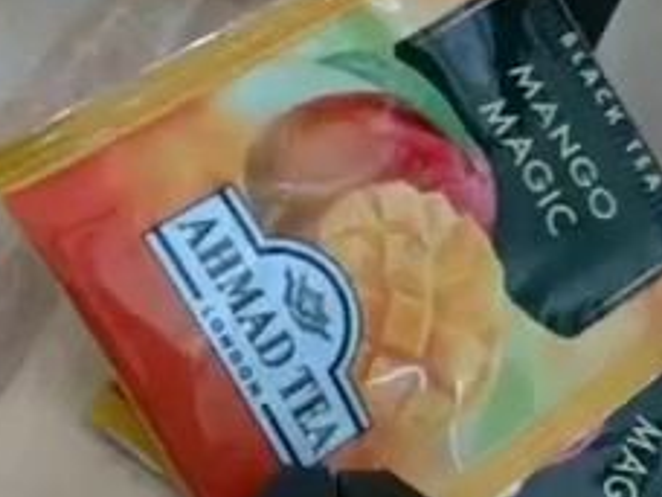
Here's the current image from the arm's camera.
What is the direct line distance between the surface at (97, 120) and the surface at (94, 170), in centimetres? Reply in plain English. 0.6 centimetres or so.
The surface at (97, 120) — depth, in centimetres? Reply in plain English. I'd estimate 10.4 centimetres.
Could you work out the distance between the surface at (384, 245) and the surface at (399, 187), in centimetres? Reply in plain English. Around 0.7 centimetres, point to point.
How far is the surface at (242, 161) from the surface at (15, 411), in centimetres? Reply in plain English. That's roughly 3.8 centimetres.
